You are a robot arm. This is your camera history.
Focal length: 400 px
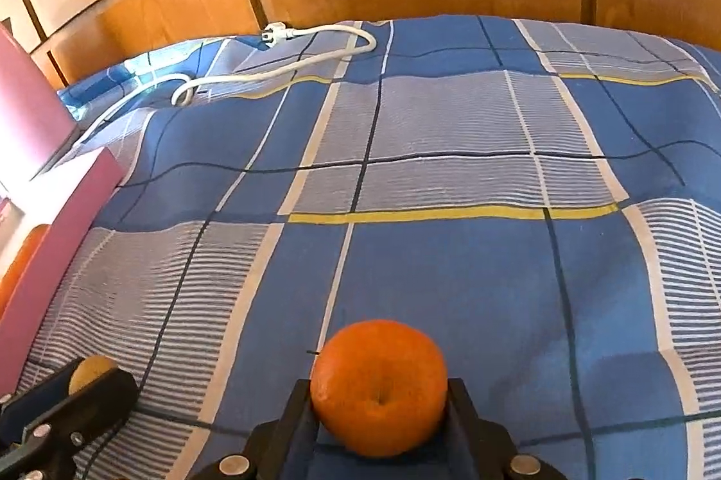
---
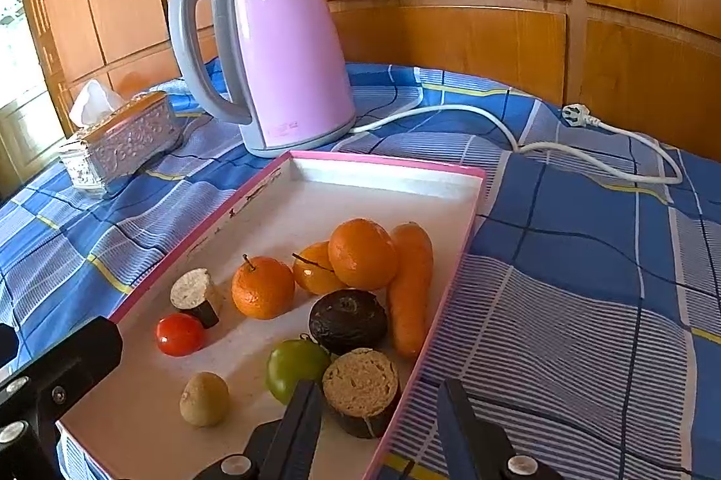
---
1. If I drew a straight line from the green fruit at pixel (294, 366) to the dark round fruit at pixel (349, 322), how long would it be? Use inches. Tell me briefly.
1.5 inches or so.
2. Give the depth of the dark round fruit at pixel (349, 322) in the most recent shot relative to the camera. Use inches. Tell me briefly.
Estimated at 8.0 inches.
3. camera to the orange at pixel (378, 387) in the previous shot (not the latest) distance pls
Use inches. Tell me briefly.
It's about 4.0 inches away.
